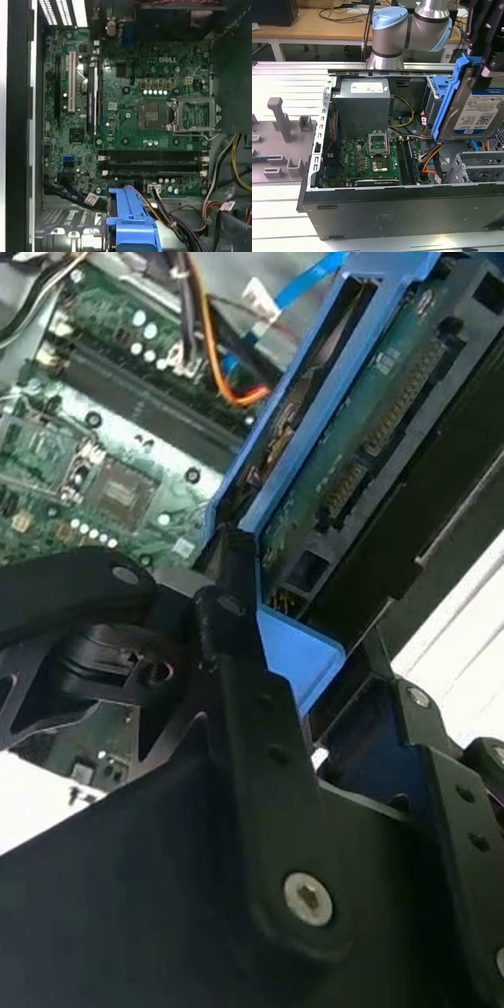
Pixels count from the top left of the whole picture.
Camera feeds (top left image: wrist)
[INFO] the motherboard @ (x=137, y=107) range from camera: 45 cm
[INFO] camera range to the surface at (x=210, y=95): 46 cm
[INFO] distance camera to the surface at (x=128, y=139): 45 cm
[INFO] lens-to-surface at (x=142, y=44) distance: 46 cm
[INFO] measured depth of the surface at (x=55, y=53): 45 cm
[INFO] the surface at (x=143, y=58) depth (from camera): 46 cm
